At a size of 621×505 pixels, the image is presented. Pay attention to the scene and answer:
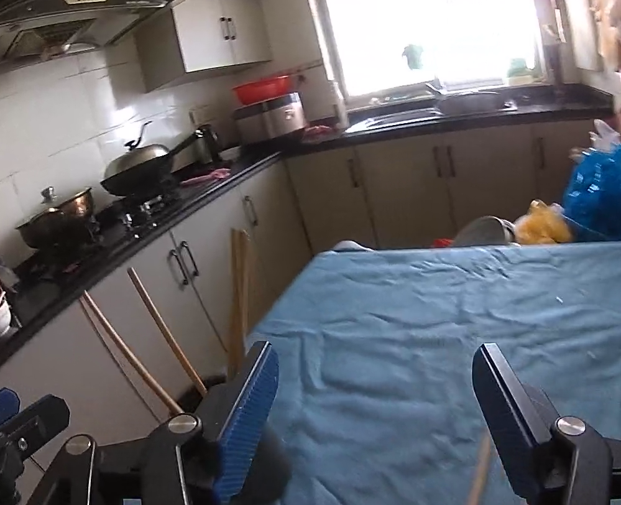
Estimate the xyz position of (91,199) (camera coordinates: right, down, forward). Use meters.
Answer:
(-0.732, -0.166, 1.103)

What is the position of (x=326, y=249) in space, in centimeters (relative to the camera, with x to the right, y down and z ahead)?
(8.0, -1.7, 189.0)

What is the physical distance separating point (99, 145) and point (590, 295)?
1742mm

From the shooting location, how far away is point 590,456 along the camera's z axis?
0.183 feet

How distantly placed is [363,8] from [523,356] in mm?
2089

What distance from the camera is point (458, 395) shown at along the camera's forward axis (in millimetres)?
341

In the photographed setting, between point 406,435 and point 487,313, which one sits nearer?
point 406,435

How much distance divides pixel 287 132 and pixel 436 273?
1298 mm

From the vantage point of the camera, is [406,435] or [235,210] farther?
[235,210]

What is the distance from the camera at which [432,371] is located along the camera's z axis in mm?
382

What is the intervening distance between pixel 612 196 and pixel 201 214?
1201 millimetres

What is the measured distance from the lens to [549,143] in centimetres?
118.5

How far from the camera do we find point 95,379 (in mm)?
877

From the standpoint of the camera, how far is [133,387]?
3.235 ft

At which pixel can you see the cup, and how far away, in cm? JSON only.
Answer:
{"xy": [270, 467], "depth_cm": 28.8}

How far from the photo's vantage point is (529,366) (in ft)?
1.103

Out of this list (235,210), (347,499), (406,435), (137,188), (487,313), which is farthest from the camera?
(235,210)

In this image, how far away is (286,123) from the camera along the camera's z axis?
166.4 cm
